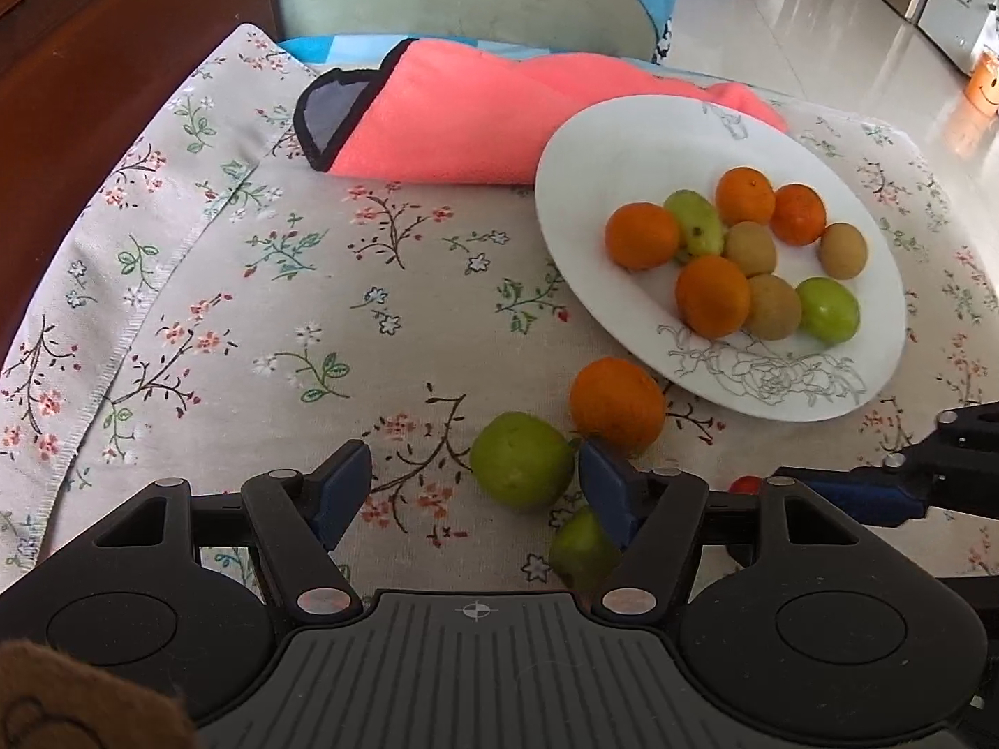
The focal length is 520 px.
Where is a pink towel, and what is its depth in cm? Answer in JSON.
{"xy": [444, 110], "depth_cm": 25.1}
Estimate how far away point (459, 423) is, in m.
0.185
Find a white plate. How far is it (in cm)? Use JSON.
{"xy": [630, 149], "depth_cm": 26.0}
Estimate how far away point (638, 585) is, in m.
0.064
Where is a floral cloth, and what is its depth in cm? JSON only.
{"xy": [328, 309], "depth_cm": 21.0}
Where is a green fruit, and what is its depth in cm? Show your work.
Location: (521, 460)
Edges: (480, 432), (563, 491)
Span in the image = sqrt((563 - 480)^2 + (491 - 432)^2) = 102 px
Physical span: about 3.3 cm
Depth = focal length * physical span / span in the image = 520 * 3.3 / 102 = 16.8 cm
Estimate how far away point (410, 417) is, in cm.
18.6
